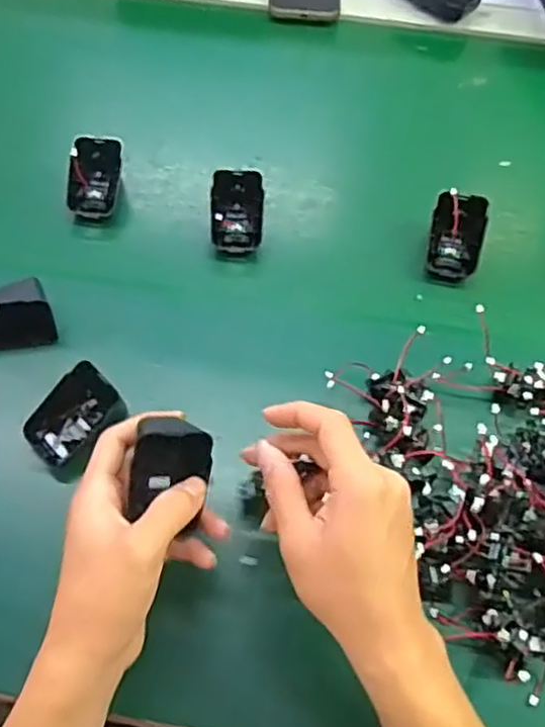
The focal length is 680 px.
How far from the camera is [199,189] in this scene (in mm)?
600

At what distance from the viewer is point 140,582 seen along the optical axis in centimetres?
33.5

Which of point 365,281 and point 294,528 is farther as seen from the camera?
point 365,281

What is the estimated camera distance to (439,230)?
0.569 meters

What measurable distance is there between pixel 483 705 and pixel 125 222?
1.469 ft

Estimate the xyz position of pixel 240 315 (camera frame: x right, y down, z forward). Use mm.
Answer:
(-27, -38, 547)

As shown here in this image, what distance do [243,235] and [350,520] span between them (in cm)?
29.3

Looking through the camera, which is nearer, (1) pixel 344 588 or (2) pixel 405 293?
(1) pixel 344 588

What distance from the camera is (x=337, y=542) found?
0.348 meters

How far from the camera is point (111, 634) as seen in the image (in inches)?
13.11

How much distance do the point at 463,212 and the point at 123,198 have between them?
0.289 m

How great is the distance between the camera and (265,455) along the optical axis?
1.283 ft

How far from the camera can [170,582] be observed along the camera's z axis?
1.413 feet

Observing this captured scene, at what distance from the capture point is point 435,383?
51.3 centimetres

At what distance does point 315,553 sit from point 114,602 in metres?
0.103

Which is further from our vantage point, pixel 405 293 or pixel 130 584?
pixel 405 293

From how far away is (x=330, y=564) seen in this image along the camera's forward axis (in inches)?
13.66

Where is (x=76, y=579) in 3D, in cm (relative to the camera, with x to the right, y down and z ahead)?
(-10.0, 11.0, 34.1)

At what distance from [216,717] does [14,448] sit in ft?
0.727

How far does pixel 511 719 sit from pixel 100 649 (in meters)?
0.248

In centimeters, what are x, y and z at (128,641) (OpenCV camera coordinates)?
(-7.5, 14.4, 34.9)
